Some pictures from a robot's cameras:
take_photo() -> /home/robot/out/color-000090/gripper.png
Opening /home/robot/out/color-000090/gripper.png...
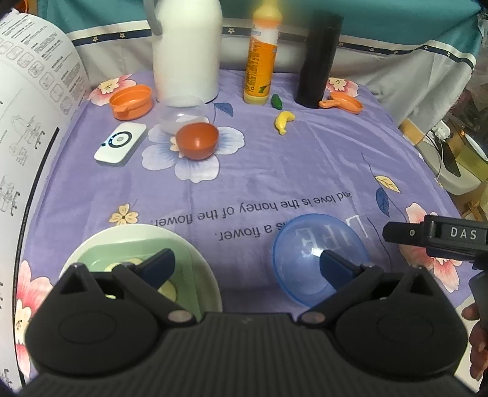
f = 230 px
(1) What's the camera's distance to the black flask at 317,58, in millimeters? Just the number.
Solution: 387
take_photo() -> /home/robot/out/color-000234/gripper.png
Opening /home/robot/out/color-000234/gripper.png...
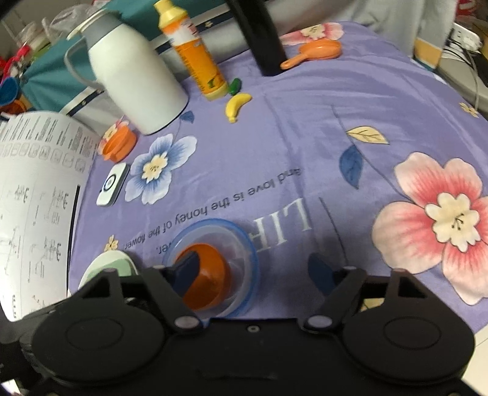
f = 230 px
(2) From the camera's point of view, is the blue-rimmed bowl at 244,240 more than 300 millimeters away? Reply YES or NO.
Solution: NO.
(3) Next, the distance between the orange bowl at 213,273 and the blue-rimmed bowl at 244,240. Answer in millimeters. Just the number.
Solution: 40
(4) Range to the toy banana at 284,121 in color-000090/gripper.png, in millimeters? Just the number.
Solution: 393
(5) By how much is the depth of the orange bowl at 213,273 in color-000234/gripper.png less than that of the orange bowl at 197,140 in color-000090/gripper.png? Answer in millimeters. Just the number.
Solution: 142
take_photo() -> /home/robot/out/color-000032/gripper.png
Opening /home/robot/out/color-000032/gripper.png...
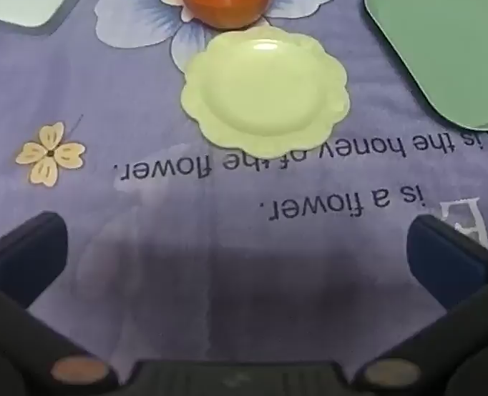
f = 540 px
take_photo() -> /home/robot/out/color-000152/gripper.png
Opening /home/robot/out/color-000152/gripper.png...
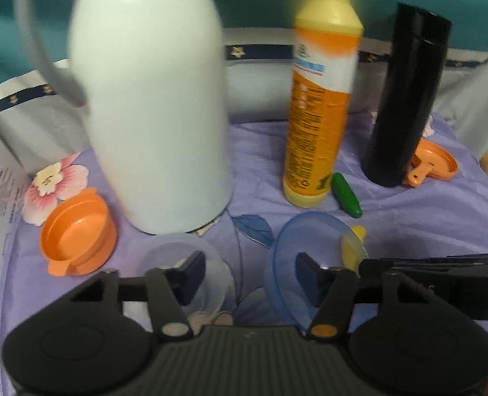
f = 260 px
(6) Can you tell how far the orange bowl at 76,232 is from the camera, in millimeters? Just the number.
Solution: 253
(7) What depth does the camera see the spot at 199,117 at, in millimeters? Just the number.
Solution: 192
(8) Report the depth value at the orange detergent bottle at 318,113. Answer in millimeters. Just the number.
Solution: 192
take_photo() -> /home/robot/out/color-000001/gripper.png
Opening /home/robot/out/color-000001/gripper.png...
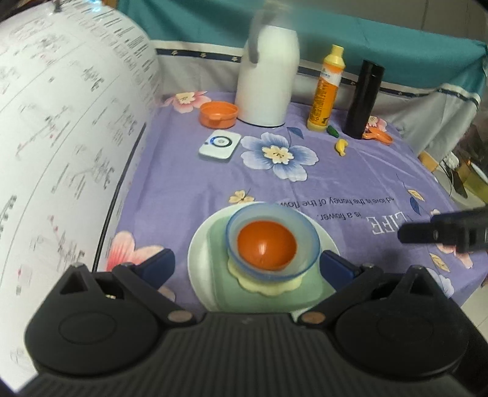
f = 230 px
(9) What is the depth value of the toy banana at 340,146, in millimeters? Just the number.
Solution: 495
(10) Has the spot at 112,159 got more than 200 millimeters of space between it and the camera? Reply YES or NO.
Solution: YES.
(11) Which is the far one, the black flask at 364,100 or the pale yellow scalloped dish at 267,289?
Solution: black flask
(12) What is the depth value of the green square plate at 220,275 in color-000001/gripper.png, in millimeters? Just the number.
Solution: 237
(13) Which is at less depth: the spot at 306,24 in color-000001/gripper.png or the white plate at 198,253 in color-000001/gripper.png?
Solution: white plate at 198,253 in color-000001/gripper.png
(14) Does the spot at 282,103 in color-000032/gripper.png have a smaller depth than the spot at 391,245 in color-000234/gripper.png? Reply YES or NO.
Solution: NO.
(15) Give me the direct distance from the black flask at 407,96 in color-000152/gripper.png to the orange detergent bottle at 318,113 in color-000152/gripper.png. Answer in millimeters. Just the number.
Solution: 121
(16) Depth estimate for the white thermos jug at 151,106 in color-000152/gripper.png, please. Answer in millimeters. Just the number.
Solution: 161
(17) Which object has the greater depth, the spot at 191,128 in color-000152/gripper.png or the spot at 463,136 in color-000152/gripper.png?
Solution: spot at 463,136 in color-000152/gripper.png
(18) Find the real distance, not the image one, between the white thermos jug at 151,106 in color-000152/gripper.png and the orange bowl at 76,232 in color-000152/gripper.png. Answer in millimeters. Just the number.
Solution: 195
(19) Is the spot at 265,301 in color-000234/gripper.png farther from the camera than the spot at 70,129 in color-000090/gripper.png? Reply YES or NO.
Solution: NO.
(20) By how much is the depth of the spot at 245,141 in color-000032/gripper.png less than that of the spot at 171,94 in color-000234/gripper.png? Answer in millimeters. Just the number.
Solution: 141
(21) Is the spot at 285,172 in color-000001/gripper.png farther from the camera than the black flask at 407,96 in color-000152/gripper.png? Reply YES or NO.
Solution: YES.
